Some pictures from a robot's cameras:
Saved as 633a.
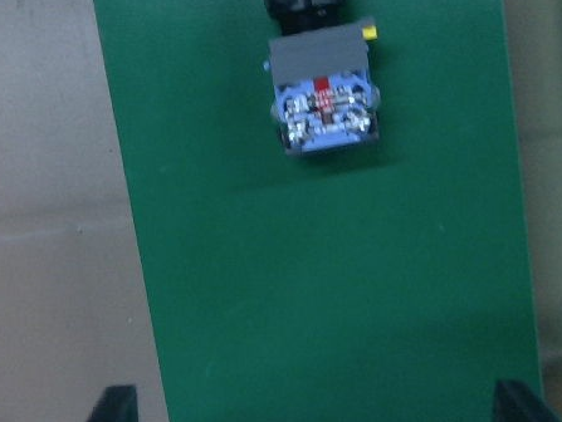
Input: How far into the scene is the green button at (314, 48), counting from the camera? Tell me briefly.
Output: Looks like 7.6 inches.
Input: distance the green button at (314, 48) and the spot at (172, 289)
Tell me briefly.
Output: That's roughly 4.1 inches.
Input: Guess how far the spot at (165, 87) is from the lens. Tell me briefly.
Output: That's 8.3 inches.
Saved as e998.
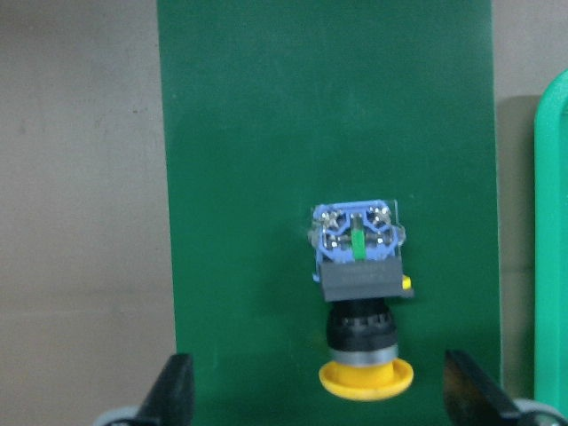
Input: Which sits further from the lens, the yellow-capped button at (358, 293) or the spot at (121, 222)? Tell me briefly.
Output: It would be the spot at (121, 222).
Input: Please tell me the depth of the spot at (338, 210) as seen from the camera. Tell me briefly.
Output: That's 6.8 inches.
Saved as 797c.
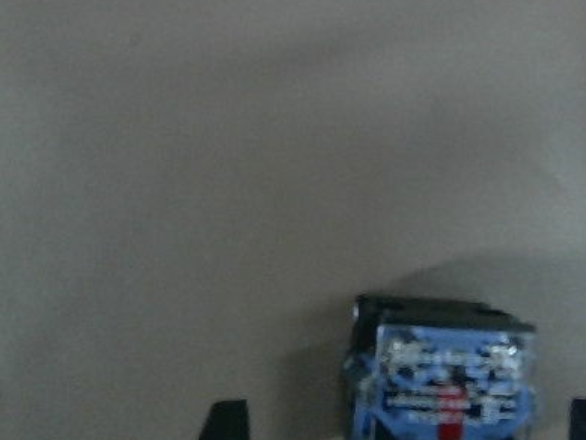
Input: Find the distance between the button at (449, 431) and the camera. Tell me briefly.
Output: The camera is 5.4 inches from the button at (449, 431).
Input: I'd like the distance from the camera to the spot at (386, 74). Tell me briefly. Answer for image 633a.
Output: Maybe 8.3 inches.
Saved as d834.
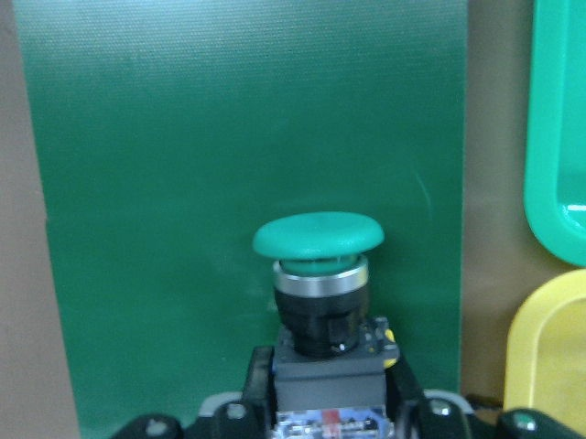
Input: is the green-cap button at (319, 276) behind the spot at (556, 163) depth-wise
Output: nope
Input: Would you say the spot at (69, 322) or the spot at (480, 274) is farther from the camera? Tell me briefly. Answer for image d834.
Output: The spot at (480, 274) is further.
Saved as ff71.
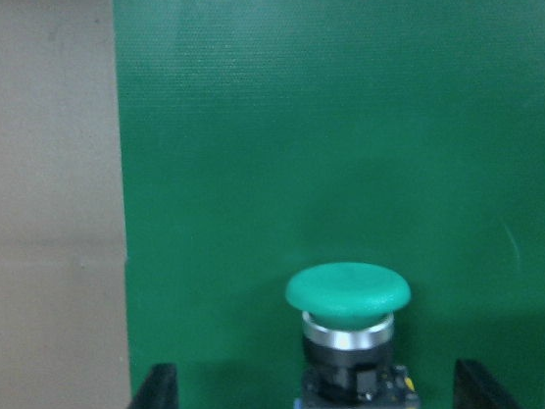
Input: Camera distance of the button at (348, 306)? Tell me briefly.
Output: Roughly 5.6 inches from the viewpoint.
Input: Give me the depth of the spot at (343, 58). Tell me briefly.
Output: Its depth is about 5.7 inches.
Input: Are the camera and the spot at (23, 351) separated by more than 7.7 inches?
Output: yep
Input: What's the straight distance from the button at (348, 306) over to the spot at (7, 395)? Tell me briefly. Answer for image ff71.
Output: About 8.3 inches, straight-line.
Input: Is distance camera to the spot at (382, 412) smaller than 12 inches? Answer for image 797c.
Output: yep
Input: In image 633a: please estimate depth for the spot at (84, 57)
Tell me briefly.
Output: Close to 11.2 inches.
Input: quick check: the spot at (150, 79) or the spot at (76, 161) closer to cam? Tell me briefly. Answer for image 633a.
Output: Pretty sure it's the spot at (150, 79).
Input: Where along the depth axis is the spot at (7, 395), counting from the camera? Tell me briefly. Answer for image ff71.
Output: Depth: 9.7 inches.
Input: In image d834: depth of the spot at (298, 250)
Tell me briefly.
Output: Roughly 5.0 inches from the viewpoint.
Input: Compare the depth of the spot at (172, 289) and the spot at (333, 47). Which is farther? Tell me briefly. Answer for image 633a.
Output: The spot at (172, 289) is the more distant one.
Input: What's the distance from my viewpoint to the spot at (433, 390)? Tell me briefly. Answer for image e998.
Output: 7.3 inches from the camera.
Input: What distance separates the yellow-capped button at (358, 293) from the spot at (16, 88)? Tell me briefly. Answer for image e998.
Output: 9.2 inches
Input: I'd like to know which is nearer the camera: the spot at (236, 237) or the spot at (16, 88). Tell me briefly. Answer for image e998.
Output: That would be the spot at (236, 237).
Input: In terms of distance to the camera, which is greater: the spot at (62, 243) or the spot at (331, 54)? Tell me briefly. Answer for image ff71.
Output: The spot at (62, 243) is deeper.
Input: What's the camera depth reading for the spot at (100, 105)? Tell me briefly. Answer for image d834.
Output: The camera is 5.6 inches from the spot at (100, 105).
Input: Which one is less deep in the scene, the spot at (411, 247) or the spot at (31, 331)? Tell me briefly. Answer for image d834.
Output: Going with the spot at (411, 247).
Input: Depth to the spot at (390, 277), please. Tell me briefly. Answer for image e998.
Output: 6.6 inches, roughly.
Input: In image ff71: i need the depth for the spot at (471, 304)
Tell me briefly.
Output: It's roughly 6.0 inches from the lens.
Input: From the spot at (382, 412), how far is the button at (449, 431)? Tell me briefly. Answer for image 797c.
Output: My estimate is 0.6 inches.
